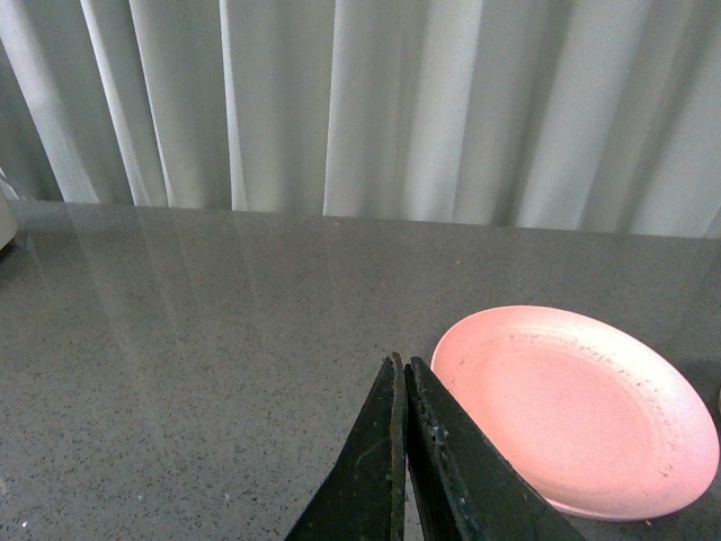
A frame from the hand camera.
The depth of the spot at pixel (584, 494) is 319 mm.
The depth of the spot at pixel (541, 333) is 464 mm.
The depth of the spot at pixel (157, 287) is 556 mm.
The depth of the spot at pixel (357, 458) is 68 mm.
